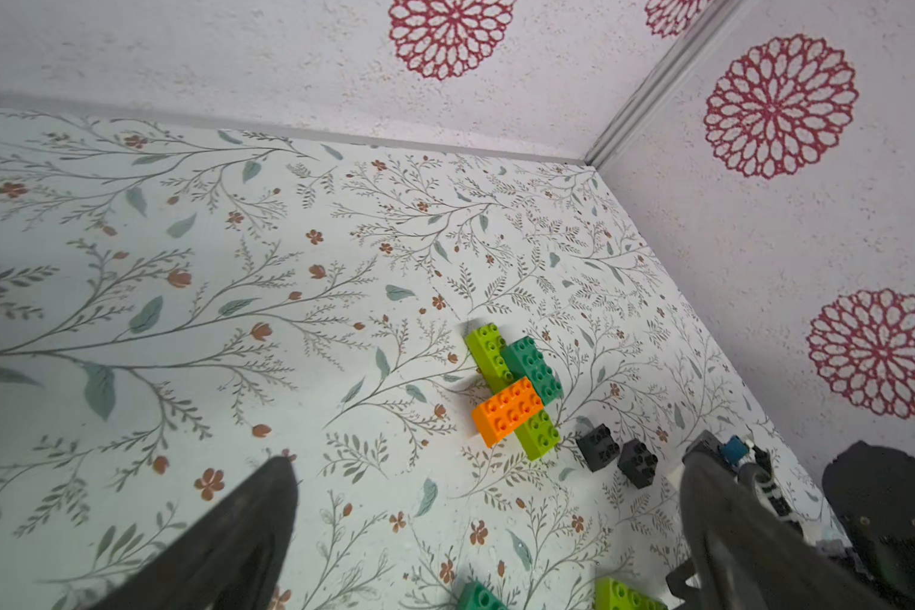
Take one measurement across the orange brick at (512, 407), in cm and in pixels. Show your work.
Actual span ≈ 6.5 cm
Edge pixels: (479, 430), (536, 392)
Apparent span = sqrt((536 - 479)^2 + (430 - 392)^2) = 69 px
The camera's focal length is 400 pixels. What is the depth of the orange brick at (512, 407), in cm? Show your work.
Distance from the camera = focal length * actual span / apparent span = 400 * 6.5 / 69 = 37.7 cm
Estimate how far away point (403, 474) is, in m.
0.32
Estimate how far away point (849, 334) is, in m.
0.60
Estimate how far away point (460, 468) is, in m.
0.35
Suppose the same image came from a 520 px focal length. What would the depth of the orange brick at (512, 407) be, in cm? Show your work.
Distance from the camera = focal length * actual span / apparent span = 520 * 6.5 / 69 = 49.0 cm
